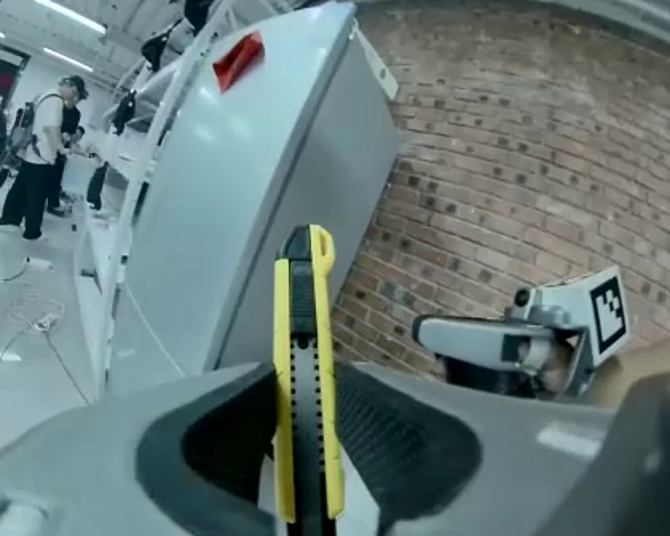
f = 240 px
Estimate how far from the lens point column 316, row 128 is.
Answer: 422 millimetres
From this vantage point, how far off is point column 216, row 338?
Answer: 432 millimetres
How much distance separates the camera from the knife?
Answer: 100 millimetres
